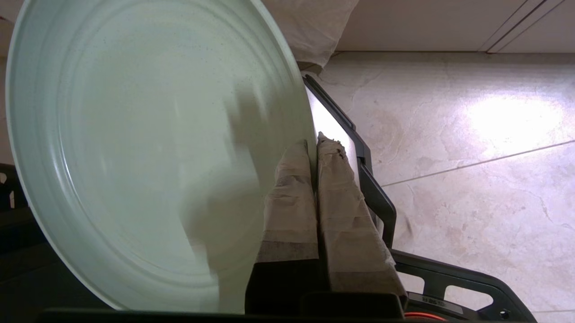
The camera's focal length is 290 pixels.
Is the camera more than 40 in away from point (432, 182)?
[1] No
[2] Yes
[1]
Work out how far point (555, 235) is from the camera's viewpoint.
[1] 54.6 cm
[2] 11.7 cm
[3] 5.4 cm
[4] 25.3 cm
[1]
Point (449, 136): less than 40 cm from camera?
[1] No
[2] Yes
[1]
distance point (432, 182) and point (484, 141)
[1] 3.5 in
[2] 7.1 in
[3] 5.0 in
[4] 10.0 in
[3]
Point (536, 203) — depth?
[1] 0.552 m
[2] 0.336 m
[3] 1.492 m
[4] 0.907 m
[1]
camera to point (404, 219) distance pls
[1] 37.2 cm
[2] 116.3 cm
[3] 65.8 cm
[3]
